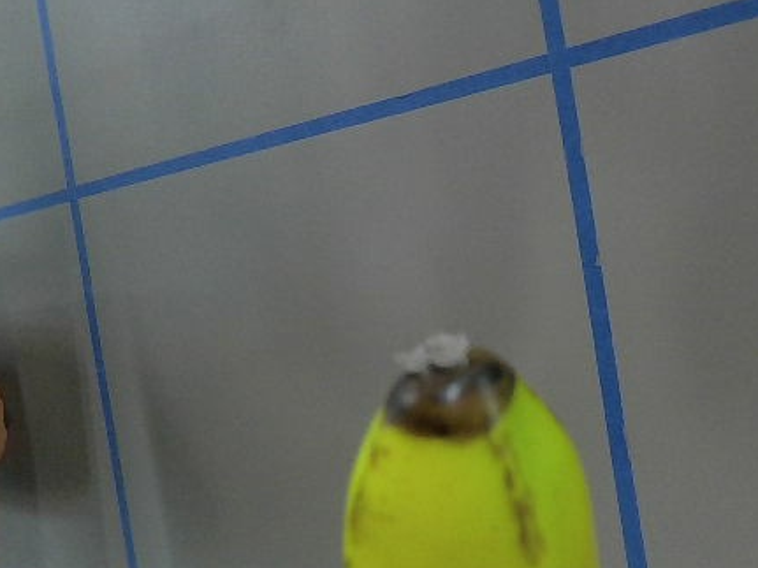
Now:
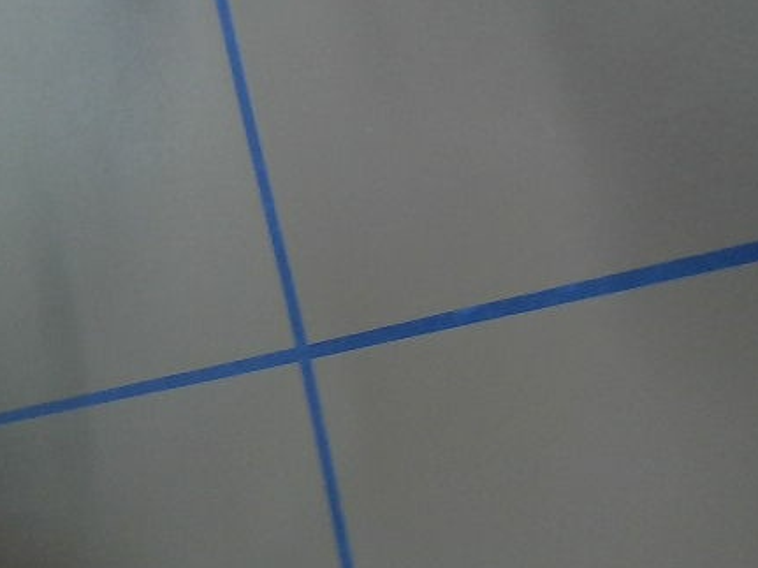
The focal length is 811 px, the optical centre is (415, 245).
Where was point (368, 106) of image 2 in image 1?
out of view
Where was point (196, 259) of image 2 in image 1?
out of view
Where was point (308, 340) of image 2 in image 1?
[567, 42]
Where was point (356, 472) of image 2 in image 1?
[622, 216]
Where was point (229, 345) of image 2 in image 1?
[446, 61]
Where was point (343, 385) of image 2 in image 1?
[615, 101]
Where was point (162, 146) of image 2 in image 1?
out of view
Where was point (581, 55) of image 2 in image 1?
out of view
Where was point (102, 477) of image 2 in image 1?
[255, 243]
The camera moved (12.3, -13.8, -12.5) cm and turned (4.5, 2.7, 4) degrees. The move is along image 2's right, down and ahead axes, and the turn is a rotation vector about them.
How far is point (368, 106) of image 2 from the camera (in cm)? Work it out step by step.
Match in image 1: out of view, so can't triangulate
Depth: about 51.1 cm
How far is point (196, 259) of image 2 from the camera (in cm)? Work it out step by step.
Match in image 1: out of view, so can't triangulate
Depth: about 58.8 cm
